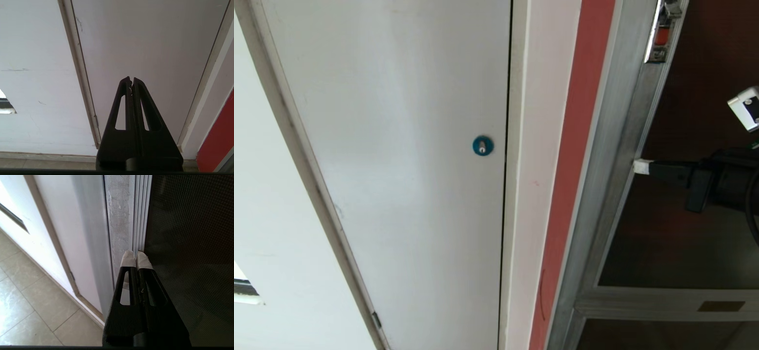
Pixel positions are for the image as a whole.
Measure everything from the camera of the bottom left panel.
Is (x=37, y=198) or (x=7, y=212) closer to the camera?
(x=37, y=198)

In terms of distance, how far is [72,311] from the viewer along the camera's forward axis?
1416 mm

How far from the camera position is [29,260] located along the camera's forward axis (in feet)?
5.828

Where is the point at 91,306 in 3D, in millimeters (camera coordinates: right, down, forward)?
(-195, 341, 1237)

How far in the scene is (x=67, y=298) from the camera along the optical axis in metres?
1.492

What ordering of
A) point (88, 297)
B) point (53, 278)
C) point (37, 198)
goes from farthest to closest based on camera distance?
point (53, 278), point (88, 297), point (37, 198)

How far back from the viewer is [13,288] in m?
1.572

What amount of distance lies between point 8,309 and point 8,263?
554 millimetres

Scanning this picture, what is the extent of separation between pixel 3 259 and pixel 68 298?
0.932 m

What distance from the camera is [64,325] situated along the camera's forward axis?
4.434ft

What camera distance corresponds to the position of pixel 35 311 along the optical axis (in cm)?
144.0

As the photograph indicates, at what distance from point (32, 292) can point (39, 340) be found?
1.576ft

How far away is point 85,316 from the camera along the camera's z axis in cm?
138.2

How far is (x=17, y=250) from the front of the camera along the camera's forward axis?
74.09 inches

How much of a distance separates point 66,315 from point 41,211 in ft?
3.232

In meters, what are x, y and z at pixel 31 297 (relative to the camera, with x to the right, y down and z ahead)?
(-0.814, 0.332, 1.530)
